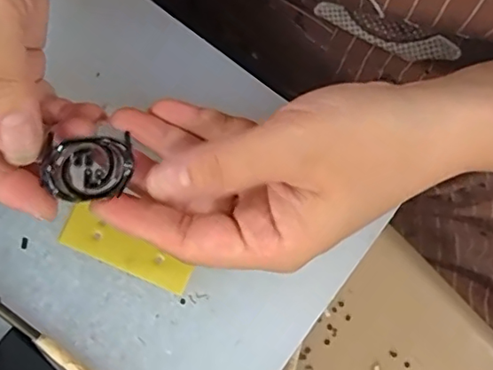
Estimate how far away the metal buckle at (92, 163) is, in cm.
21.6
